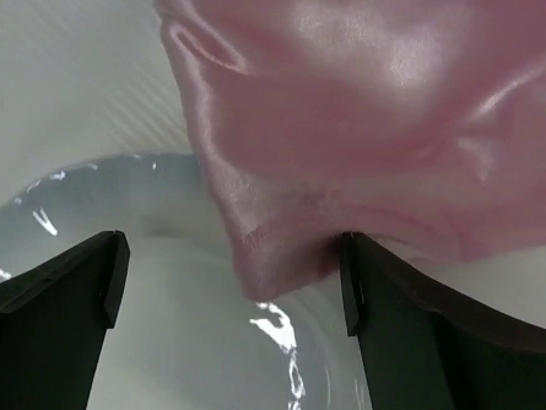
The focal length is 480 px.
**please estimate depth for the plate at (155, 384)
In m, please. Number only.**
0.209

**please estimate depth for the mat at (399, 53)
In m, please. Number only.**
0.172

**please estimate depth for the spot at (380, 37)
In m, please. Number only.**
0.171

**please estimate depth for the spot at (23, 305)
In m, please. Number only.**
0.089

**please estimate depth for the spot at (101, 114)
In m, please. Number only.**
0.195

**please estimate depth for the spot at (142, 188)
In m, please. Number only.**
0.165

